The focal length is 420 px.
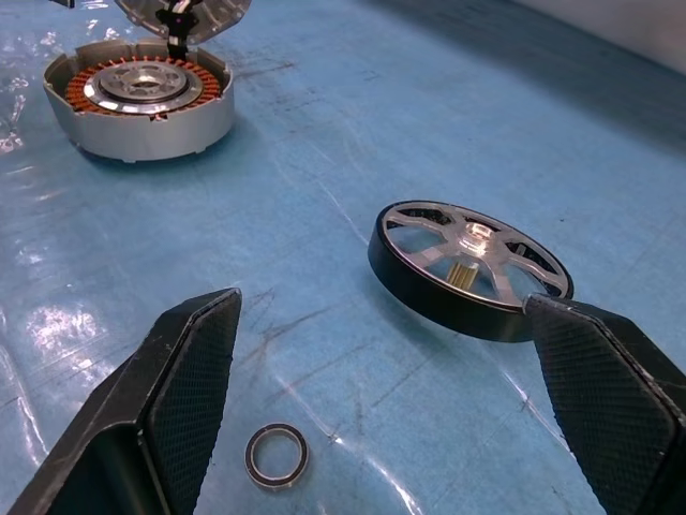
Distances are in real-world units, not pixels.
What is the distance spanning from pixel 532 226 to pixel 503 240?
59 mm

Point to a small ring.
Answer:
(277, 454)

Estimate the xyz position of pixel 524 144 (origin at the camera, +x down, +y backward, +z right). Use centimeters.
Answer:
(-8.3, -30.3, 13.6)

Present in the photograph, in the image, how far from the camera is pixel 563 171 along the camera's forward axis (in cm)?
28.5

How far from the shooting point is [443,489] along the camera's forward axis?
140 mm

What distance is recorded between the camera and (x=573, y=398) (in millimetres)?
82

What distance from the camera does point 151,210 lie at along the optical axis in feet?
0.68

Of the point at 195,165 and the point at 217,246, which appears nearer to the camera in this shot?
the point at 217,246

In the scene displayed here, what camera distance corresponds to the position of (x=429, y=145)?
28.2cm

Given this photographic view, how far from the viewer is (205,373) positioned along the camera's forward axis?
0.255ft

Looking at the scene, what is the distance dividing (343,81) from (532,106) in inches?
6.13

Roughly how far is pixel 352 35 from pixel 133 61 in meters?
0.22

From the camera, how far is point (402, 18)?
43.7cm

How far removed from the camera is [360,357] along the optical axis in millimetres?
169

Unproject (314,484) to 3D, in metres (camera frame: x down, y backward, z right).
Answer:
(0.072, -0.136, -0.007)

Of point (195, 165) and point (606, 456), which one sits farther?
point (195, 165)

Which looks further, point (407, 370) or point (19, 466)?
point (407, 370)

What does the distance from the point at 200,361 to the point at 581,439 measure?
7.2 centimetres
